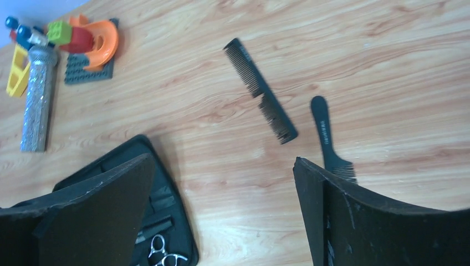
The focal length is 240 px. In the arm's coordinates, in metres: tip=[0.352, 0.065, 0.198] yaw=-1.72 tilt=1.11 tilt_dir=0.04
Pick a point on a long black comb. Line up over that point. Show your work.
Long black comb: at (259, 90)
Where the gripper would land: (279, 170)
Gap right in the picture ≈ -0.023 m
Gap up in the picture ≈ 0.115 m
Picture right, in the arm's axes = (cos(yaw), sin(yaw)) = (cos(-1.72), sin(-1.72)) = (-0.149, -0.989)
Picture up, in the arm's axes = (-sin(yaw), cos(yaw)) = (0.989, -0.149)
Move = gap right * picture right + gap up * picture up = -0.023 * (-0.149, -0.989) + 0.115 * (0.989, -0.149) = (0.117, 0.006) m
Goal = tip + move = (0.352, 0.065) + (0.117, 0.006) = (0.469, 0.071) m
Distance to move = sqrt(0.117^2 + 0.006^2) = 0.117 m
Already lined up (within 0.02 m)? 0.117 >= 0.02, so no
